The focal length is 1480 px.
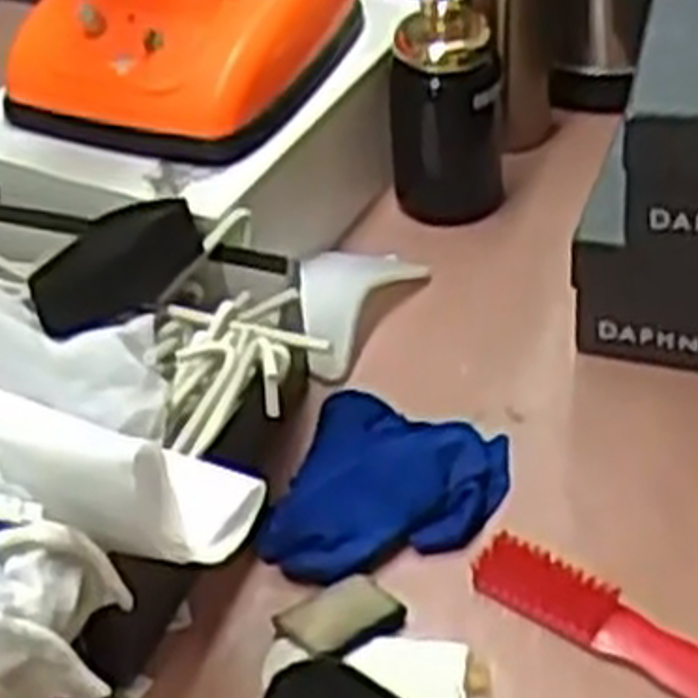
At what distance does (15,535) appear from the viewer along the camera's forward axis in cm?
65.0

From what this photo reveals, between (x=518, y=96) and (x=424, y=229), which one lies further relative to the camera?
(x=518, y=96)

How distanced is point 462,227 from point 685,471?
26.8cm

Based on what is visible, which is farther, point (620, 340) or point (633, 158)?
point (620, 340)

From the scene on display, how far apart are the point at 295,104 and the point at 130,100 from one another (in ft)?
0.38

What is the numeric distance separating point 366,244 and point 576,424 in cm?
23.2

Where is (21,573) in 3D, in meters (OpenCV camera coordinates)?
(-0.142, 0.097, 0.648)

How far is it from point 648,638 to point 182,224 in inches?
13.91

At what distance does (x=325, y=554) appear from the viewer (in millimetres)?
809

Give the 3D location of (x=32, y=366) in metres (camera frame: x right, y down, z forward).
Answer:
(-0.166, 0.009, 0.784)

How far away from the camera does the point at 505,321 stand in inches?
37.92

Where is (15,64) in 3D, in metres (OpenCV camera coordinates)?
(-0.217, -0.186, 0.976)

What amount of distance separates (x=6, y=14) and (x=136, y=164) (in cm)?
43.3

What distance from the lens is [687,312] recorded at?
907mm

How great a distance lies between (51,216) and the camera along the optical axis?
935 mm

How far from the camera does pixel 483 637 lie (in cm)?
78.1

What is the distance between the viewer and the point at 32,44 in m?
0.96

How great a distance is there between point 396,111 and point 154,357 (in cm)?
31.5

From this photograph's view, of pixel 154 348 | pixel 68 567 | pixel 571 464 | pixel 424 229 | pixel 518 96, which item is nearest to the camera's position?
pixel 68 567

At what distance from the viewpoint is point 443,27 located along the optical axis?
102.2cm

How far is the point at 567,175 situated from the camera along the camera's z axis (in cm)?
109.3

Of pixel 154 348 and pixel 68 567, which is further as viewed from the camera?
pixel 154 348

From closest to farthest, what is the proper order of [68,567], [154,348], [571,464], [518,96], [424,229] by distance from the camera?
[68,567] → [154,348] → [571,464] → [424,229] → [518,96]
